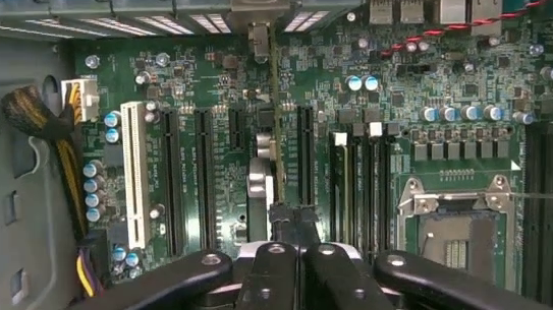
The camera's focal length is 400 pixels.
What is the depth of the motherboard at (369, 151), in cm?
24.8
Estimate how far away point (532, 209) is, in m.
0.251
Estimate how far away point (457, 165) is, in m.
0.249
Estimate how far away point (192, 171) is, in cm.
24.4
